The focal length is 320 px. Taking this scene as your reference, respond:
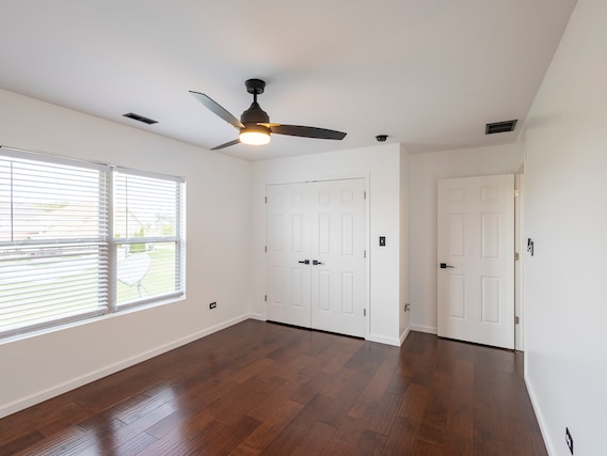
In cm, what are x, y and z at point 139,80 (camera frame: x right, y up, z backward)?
(-118, 106, -225)

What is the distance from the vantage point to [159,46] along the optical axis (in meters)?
1.83

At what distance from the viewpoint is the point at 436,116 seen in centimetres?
297

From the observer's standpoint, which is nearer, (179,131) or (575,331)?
(575,331)

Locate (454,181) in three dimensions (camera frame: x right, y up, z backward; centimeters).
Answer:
(196, 61, -411)

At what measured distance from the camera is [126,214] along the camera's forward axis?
331cm

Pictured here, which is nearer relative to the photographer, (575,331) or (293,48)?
(575,331)

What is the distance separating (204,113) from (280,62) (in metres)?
1.15

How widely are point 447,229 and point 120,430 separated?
4.01 metres

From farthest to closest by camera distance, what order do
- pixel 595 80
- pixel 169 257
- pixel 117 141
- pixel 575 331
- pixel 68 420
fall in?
1. pixel 169 257
2. pixel 117 141
3. pixel 68 420
4. pixel 575 331
5. pixel 595 80

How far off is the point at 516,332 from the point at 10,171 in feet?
17.6

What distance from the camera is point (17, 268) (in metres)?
2.51

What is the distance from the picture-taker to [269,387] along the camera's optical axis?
2874 mm

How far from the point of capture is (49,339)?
8.68ft

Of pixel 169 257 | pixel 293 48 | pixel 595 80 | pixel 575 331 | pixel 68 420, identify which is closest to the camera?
pixel 595 80

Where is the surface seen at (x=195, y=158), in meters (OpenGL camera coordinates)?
(-1.39, 0.89, -4.04)

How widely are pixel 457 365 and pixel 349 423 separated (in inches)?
63.6

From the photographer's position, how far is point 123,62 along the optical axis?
2.01m

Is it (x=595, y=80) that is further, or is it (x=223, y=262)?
(x=223, y=262)

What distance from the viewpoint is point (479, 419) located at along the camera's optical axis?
242 centimetres

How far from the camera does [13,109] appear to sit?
245cm

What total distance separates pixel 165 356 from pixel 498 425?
322cm

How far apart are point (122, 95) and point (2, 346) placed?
2.15m
